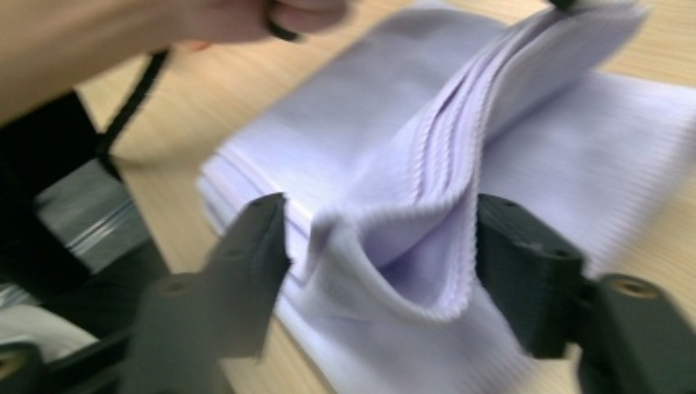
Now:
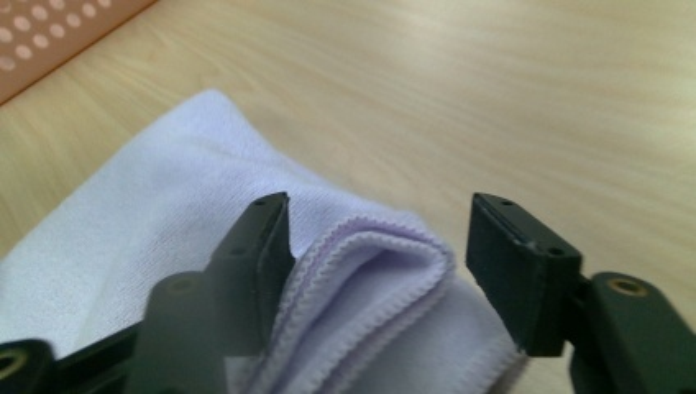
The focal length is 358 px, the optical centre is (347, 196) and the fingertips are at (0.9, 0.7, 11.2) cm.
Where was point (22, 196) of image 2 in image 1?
[252, 94]
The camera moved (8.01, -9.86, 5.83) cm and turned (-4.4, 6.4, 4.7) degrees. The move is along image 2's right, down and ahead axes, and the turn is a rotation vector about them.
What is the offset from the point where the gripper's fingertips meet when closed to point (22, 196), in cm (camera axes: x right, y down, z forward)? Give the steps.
Same point in image 1: (252, 94)
Lens distortion: small
Without the rotation = (252, 94) rotated by (4.4, -6.4, -4.7) degrees = (195, 69)
Parallax in x = 195 − 22 = 173 px
Pixels from centre = 195 − 347 = -152 px
Depth = (focal length × move right − pixels from centre × move ahead) ÷ parallax = (358 × 8.01 − (-152) × 5.83) ÷ 173 = (2867.58 − (-886.16)) ÷ 173 = 3753.74 ÷ 173 = 21.7 cm
Right of the camera ≈ -19.9 cm
Down from the camera ≈ 0.0 cm
From the fingertips = (right, down, depth) − fingertips = (-19.9, 0.0, 21.7) − (0.9, 0.7, 11.2) = (-20.8, -0.7, 10.5) cm
Between the fingers? no
